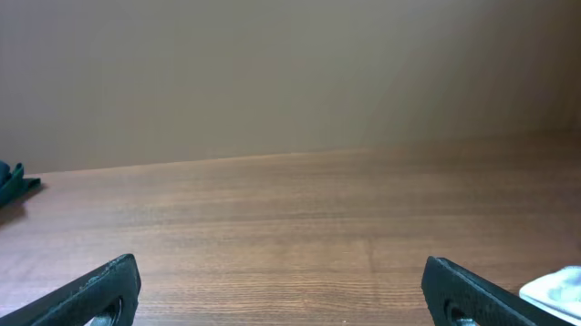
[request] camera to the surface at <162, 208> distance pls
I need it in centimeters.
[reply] ~48.9 cm
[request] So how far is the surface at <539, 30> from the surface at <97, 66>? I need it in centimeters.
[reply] ~81.2 cm
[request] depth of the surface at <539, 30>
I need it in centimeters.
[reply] ~50.7 cm
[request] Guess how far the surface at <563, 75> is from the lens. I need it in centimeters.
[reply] ~53.9 cm
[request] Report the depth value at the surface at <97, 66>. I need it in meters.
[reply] ~0.573 m
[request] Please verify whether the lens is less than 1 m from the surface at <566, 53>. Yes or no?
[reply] Yes
